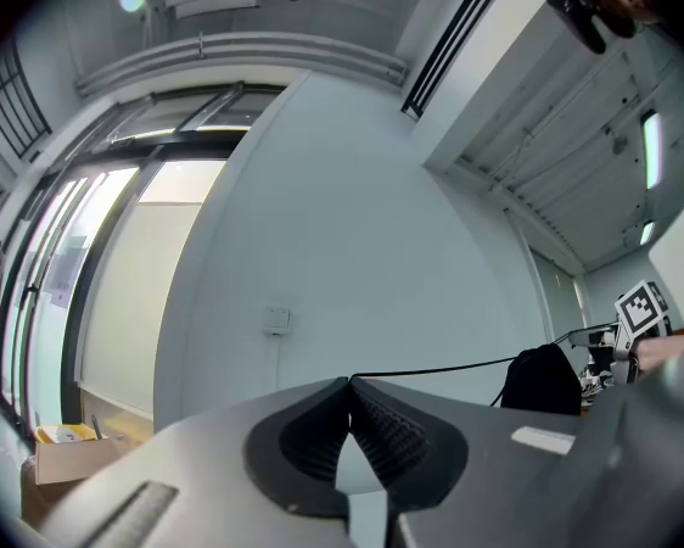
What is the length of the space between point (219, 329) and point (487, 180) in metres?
2.140

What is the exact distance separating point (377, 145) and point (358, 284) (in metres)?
1.079

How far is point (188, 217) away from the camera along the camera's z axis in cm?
93.8

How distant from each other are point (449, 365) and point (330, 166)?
1.119 metres

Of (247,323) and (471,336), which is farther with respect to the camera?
(471,336)

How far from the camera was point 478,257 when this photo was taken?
960 mm

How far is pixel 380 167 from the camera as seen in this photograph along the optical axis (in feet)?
3.377

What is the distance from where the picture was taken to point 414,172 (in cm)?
112.3

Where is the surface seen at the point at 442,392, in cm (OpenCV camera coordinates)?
(39.3, 46.0, 57.4)

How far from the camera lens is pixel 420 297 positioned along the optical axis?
0.722 metres

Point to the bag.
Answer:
(543, 379)

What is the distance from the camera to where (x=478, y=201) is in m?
1.285

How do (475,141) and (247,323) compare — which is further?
(475,141)

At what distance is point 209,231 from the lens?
588mm

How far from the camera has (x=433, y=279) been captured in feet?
2.569

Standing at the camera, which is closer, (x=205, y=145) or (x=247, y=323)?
(x=247, y=323)

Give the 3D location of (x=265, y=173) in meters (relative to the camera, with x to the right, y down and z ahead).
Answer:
(-0.361, -0.482, 0.784)

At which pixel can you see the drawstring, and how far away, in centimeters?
[424,372], 59.4 centimeters

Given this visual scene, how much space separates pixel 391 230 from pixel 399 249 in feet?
0.326
